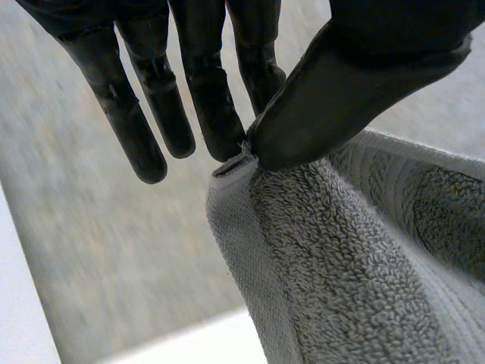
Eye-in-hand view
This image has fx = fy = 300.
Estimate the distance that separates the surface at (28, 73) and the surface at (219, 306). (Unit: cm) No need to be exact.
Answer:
51 cm
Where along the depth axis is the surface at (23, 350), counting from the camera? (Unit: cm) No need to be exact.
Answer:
40 cm
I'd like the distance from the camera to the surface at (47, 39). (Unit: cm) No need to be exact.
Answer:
48 cm
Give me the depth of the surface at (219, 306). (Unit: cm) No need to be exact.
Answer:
55 cm
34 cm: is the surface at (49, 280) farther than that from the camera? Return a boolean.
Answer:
true
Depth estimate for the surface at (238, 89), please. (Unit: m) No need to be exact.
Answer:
0.55 m
